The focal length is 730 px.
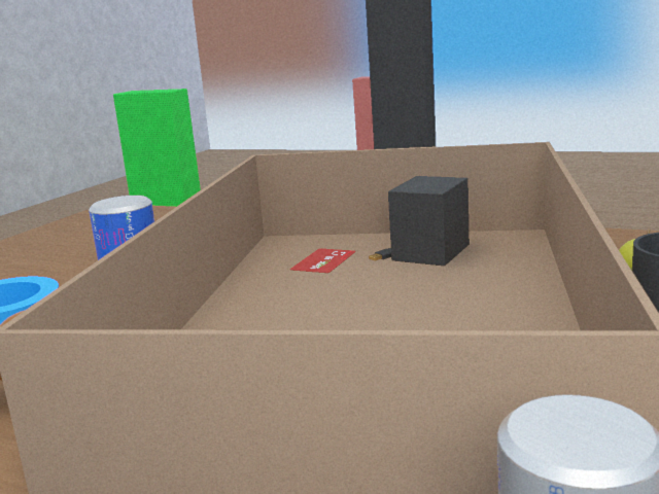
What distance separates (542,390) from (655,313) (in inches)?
3.08

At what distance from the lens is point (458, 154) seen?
964 mm

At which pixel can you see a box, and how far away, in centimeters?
(428,219), 85.6 centimeters

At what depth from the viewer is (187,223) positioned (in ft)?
2.512

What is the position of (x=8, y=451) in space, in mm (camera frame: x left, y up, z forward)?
(242, -154, 550)

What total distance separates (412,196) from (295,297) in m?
0.187

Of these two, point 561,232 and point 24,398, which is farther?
point 561,232

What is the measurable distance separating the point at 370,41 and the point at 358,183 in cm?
166.5

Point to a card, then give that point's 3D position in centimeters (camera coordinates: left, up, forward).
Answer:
(323, 260), at (0.7, -1.7, 91.6)

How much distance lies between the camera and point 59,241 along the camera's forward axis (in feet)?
3.667

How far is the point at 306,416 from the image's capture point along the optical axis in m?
0.436

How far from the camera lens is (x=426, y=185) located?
88.3 cm

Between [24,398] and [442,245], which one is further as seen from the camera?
[442,245]

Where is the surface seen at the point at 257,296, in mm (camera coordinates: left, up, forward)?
(80, -56, 814)

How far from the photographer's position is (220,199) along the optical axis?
34.20 inches

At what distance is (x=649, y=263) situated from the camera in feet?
1.859

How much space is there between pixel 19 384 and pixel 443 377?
0.269 metres

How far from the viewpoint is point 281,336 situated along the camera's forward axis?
16.64 inches

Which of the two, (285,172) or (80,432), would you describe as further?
(285,172)
